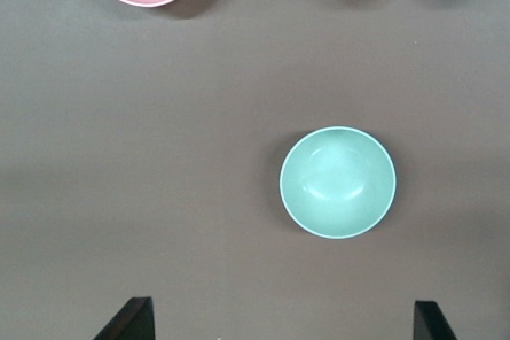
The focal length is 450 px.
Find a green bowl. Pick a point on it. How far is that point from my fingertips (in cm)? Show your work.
Where the fingertips would meet: at (287, 310), depth: about 16.4 cm
Green bowl: at (338, 175), depth: about 56.1 cm
Forward = object depth - fingertip depth = 56.1 - 16.4 = 39.7 cm
Right of the fingertips: about 3.8 cm
Down from the fingertips: about -2.7 cm
Straight-line distance = sqrt(forward^2 + right^2 + down^2) = sqrt(39.7^2 + 3.8^2 + (-2.7)^2) = 40.0 cm
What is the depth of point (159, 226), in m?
0.580
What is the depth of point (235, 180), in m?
0.569
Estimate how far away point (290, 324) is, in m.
0.612
